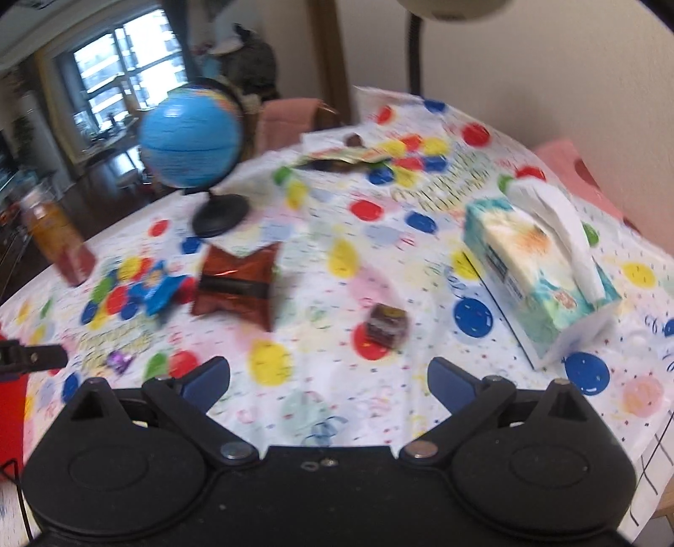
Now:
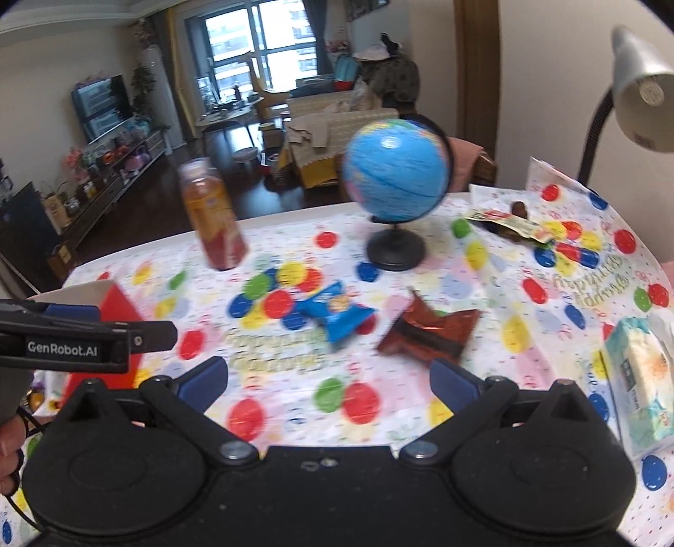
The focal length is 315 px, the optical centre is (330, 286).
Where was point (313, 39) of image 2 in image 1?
[179, 47]
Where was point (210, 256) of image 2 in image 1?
[66, 276]
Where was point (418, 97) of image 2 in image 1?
[277, 77]
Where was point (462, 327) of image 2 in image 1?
[262, 263]
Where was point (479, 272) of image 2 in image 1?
[300, 210]
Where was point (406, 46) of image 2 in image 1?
[259, 31]
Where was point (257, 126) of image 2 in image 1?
[136, 148]
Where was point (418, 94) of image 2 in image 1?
[276, 74]
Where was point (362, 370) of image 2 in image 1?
[184, 338]
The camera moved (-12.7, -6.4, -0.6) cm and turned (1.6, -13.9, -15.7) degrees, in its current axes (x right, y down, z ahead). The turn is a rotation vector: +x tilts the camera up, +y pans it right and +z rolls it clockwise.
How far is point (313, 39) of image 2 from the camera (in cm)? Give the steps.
Same point in image 1: (179, 47)
Lens distortion: too large to triangulate
Depth ~ 355.4 cm
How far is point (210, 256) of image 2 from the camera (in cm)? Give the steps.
Same point in image 1: (66, 276)
Lens distortion: too large to triangulate
Depth ~ 49.3 cm
